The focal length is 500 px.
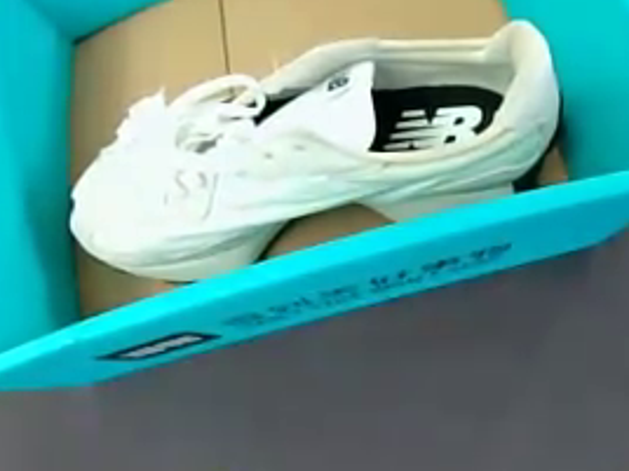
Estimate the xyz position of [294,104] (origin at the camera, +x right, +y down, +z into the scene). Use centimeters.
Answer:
(-1.1, -6.3, 23.2)

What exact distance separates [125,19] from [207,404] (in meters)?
0.33

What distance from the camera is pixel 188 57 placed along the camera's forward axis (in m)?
0.36

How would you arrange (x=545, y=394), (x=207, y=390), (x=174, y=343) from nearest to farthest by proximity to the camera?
(x=174, y=343)
(x=545, y=394)
(x=207, y=390)

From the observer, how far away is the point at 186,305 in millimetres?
174

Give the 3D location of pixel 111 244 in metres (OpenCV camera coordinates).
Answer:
(-0.120, 0.002, 0.274)

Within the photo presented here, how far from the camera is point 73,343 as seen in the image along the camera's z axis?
0.18 metres

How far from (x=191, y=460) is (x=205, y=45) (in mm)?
300

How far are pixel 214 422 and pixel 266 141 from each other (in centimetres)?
18.6

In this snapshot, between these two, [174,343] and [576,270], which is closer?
[174,343]

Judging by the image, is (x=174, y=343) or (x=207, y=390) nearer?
(x=174, y=343)

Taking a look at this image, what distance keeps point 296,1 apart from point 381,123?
158mm

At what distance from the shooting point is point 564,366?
0.27 meters

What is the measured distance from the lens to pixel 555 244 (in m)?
0.24

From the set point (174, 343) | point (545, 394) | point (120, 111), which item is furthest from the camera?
point (120, 111)

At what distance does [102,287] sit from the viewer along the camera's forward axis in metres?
0.33

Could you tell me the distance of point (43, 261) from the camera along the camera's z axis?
0.30m

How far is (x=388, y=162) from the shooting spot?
0.703 ft

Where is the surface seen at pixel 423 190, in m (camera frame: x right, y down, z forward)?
(0.052, -0.022, 0.235)

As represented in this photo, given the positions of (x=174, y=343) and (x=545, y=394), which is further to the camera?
(x=545, y=394)

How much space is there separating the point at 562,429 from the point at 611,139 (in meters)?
0.18

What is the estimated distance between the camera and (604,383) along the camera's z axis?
0.26 meters

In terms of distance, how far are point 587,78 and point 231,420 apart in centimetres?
29.8
